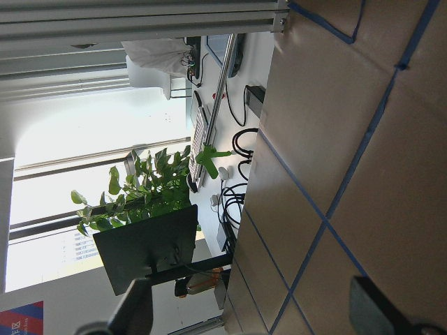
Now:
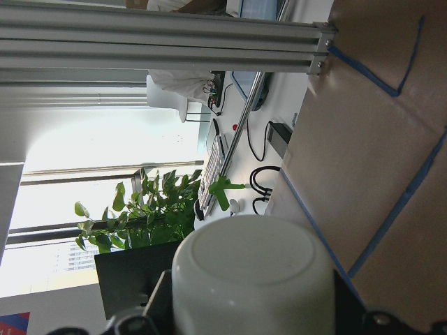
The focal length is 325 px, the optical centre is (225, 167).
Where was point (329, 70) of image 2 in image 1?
[291, 26]
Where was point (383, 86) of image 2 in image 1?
[340, 34]
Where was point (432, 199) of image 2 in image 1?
[389, 134]
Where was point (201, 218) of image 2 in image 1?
[195, 190]
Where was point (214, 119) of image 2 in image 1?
[195, 91]
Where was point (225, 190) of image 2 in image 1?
[213, 159]
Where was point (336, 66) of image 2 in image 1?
[298, 22]
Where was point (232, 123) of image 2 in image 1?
[212, 93]
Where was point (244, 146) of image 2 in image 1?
[226, 114]
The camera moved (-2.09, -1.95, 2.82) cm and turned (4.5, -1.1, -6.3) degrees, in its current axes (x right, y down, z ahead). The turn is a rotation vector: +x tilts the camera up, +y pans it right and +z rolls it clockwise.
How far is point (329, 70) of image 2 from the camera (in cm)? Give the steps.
Same point in image 1: (291, 26)
Lens distortion: small
Without the rotation = (291, 26) rotated by (-4.5, 1.1, 6.3) degrees = (309, 63)
Disparity in x = 309 - 329 = -20 px
Pixels from centre = 309 - 225 = 84 px
Depth = (focal length × move right - pixels from centre × move ahead) / disparity = (325 × (-2.09) - 84 × 2.82) / (-20) = (-679.25 - 236.88) / (-20) = -916.13 / (-20) = 45.8 cm
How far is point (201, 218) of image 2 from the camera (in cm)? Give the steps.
Same point in image 1: (195, 190)
Lens distortion: small
Without the rotation = (195, 190) rotated by (-4.5, 1.1, 6.3) degrees = (197, 213)
Disparity in y = 213 - 218 = -5 px, too small to triangulate
Depth ≈ 155.6 cm
